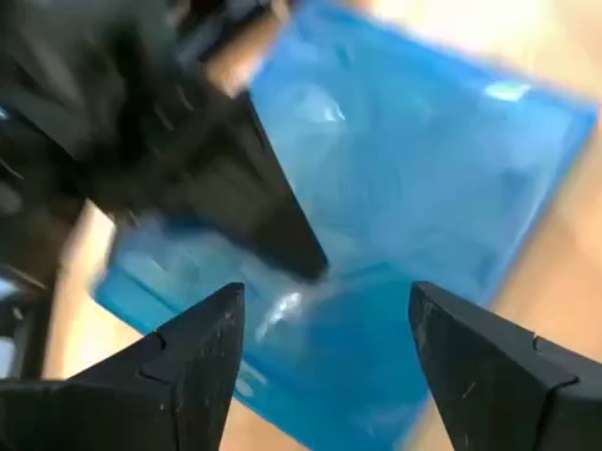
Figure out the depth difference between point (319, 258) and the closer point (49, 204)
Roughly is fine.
3 centimeters
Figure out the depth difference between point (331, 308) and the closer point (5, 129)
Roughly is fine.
4 centimeters
